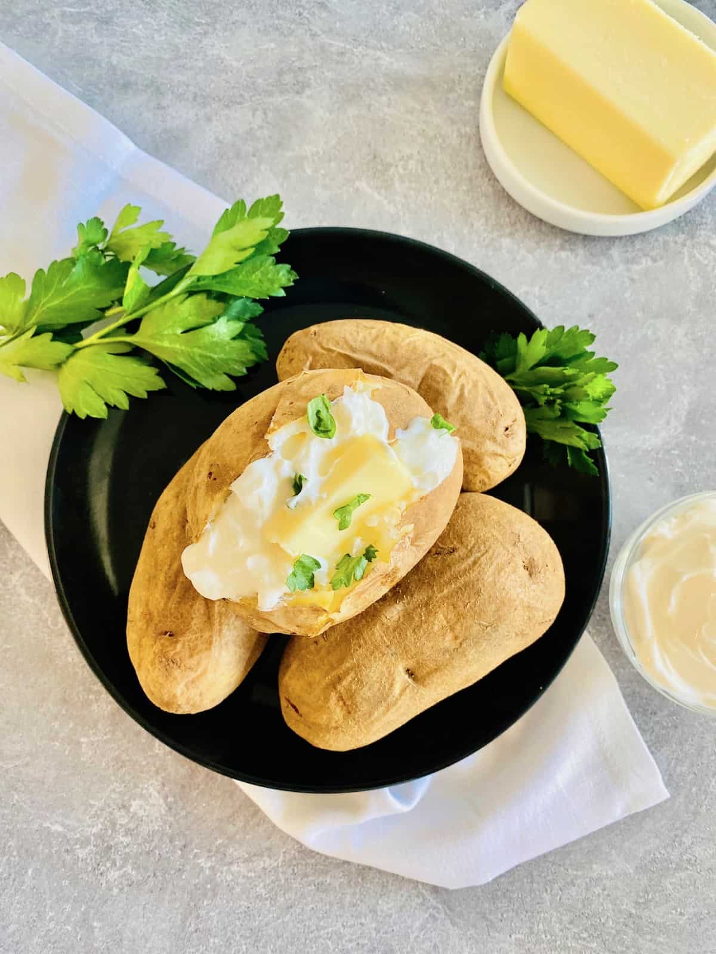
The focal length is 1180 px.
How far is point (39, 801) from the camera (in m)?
0.610
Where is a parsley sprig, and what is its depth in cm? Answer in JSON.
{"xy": [556, 389], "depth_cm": 55.2}
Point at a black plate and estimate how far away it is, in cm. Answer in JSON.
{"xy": [171, 434], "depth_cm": 57.6}
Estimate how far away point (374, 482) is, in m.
0.467
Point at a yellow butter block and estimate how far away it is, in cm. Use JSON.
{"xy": [339, 491], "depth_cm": 46.5}
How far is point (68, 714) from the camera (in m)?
0.612
